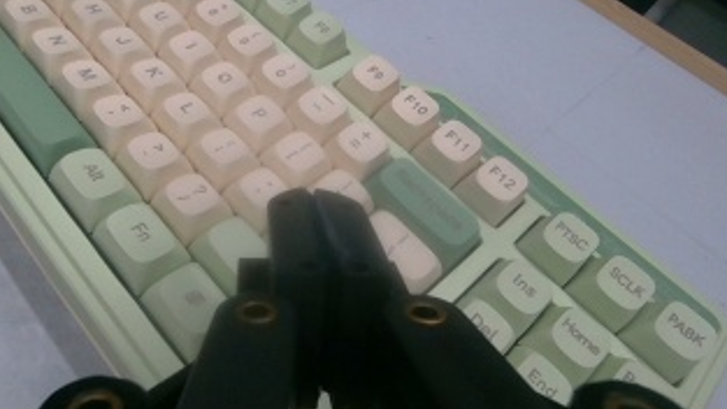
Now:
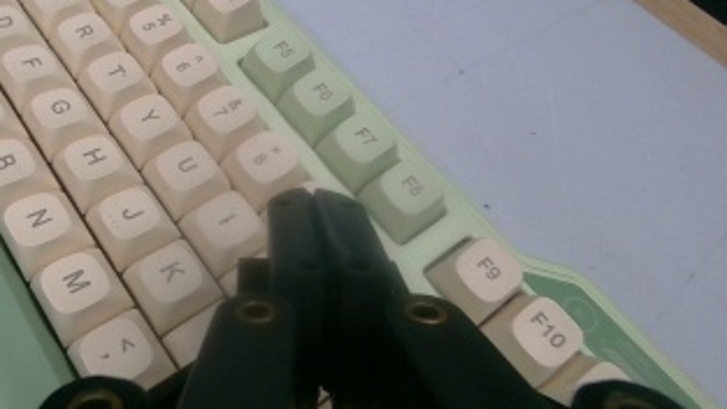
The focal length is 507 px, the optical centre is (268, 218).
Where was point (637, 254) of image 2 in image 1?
[508, 115]
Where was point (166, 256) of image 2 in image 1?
[149, 64]
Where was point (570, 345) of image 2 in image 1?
[430, 112]
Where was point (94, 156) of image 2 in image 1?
[93, 8]
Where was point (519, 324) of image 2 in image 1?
[396, 102]
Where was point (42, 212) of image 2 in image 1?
[59, 37]
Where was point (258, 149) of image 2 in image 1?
[211, 6]
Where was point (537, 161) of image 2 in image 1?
[432, 55]
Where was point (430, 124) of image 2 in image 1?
[348, 29]
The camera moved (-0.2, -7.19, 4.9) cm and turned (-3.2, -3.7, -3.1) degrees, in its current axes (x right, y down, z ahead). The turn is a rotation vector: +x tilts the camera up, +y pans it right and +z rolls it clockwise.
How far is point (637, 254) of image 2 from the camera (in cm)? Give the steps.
Match in image 1: (508, 115)
Lens distortion: small
Without the rotation = (508, 115) rotated by (3.2, 3.7, 3.1) degrees = (559, 96)
Shift in y = 96 - 254 = -158 px
Pixels from centre = 96 - 218 = -122 px
Depth = (focal length · move down - pixels from centre · move ahead) / shift = (507 · (-7.19) - (-122) · 4.9) / (-158) = (-3645.33 - (-597.8)) / (-158) = -3047.53 / (-158) = 19.3 cm
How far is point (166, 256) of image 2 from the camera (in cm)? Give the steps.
Match in image 1: (149, 64)
Lens distortion: small
Without the rotation = (149, 64) rotated by (3.2, 3.7, 3.1) degrees = (190, 29)
Shift in y = 29 - 256 = -227 px
Pixels from centre = 29 - 218 = -189 px
Depth = (focal length · move down - pixels from centre · move ahead) / shift = (507 · (-7.19) - (-189) · 4.9) / (-227) = (-3645.33 - (-926.1)) / (-227) = -2719.23 / (-227) = 12.0 cm
